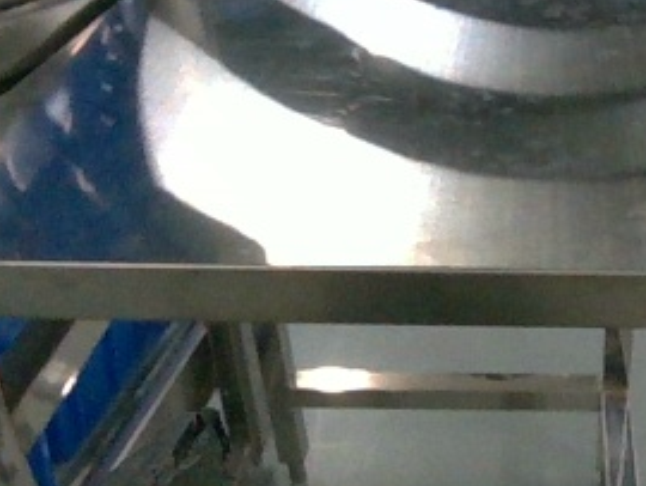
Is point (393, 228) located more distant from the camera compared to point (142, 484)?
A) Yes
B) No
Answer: A)
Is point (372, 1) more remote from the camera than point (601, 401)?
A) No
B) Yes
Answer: A)
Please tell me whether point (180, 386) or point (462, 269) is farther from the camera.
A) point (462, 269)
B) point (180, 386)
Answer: B)
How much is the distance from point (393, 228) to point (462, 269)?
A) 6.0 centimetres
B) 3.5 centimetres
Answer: A)
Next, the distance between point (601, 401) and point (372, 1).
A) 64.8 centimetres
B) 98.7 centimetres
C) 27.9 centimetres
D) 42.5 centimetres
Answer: A)
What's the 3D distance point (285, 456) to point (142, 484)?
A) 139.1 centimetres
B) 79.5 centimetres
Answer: A)
